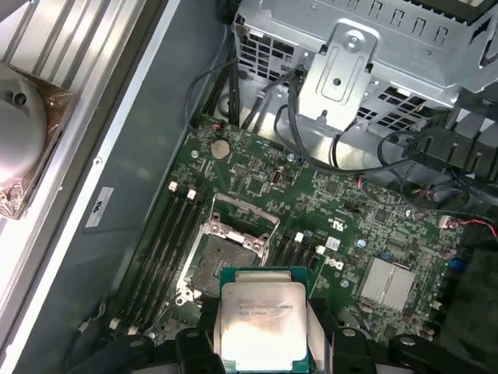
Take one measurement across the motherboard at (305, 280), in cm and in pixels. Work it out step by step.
True size ≈ 30.5 cm
Opposite edges: (151, 217), (432, 333)
Size in pixels = √((432 - 151)² + (333 - 217)²) = 304 px
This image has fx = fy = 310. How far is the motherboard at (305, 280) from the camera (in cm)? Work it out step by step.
Distance = focal length · true size / size in pixels = 310 · 30.5 / 304 = 31.1 cm
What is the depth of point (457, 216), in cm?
32.0
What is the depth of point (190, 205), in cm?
31.9
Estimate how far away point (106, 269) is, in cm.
27.5
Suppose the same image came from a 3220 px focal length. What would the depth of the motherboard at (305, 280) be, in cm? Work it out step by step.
Distance = focal length · true size / size in pixels = 3220 · 30.5 / 304 = 323.1 cm
